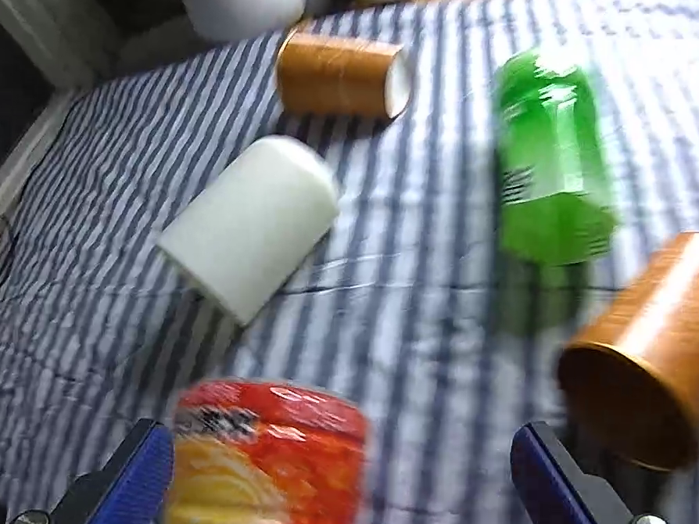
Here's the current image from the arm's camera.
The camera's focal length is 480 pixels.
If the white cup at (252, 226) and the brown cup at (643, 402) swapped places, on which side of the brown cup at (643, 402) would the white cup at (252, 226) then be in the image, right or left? Right
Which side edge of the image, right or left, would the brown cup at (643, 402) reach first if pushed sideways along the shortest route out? Right
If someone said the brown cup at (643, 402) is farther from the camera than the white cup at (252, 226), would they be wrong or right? Wrong
